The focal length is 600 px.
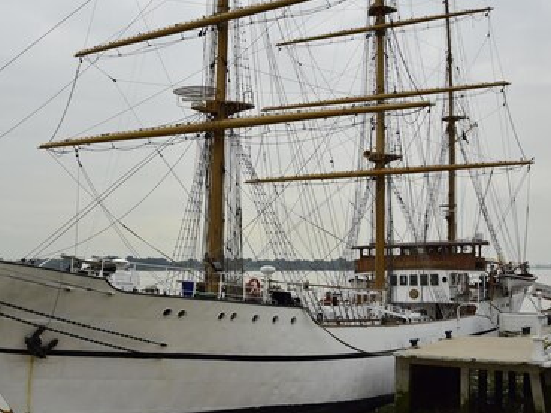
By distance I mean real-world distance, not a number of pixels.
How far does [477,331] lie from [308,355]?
44.2 feet

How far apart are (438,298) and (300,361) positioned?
37.8 feet

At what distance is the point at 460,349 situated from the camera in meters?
16.6

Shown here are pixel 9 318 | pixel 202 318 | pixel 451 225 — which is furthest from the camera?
pixel 451 225

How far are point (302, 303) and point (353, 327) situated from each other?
5.58 feet

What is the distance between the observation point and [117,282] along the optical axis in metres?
11.7

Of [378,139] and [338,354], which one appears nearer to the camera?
[338,354]

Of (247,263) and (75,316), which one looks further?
(247,263)

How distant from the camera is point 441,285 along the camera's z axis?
24570mm

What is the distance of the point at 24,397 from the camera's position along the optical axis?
10569 millimetres

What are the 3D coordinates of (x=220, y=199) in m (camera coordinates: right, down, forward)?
(-1.46, -0.18, 15.74)

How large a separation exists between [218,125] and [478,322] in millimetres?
15533

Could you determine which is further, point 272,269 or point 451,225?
point 451,225

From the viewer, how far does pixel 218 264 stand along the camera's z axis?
49.6 feet

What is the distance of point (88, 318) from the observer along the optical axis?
36.1 ft

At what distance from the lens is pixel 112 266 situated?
11.8 meters

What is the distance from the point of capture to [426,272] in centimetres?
2492

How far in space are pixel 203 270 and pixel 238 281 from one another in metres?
1.01

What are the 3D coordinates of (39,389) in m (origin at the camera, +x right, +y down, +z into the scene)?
(-4.34, 3.38, 10.67)

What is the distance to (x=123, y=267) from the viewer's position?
38.8ft

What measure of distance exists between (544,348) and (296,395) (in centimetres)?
638

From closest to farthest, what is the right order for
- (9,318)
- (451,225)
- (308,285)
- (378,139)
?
(9,318), (308,285), (378,139), (451,225)

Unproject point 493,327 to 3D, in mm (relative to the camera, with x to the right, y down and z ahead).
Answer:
(10034, 5606, 27761)
